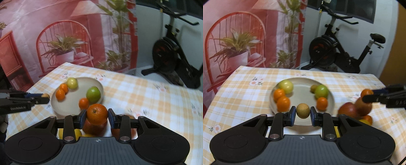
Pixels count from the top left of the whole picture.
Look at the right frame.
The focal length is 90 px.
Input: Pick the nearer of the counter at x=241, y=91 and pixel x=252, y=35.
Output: The counter at x=241, y=91.
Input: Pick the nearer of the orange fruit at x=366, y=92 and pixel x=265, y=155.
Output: Pixel x=265, y=155.
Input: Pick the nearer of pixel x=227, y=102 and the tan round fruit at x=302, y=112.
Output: The tan round fruit at x=302, y=112.
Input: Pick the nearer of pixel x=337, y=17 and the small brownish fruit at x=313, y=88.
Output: The small brownish fruit at x=313, y=88.
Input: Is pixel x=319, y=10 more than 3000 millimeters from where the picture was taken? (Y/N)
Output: N.
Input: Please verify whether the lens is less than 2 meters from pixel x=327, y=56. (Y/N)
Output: Y.
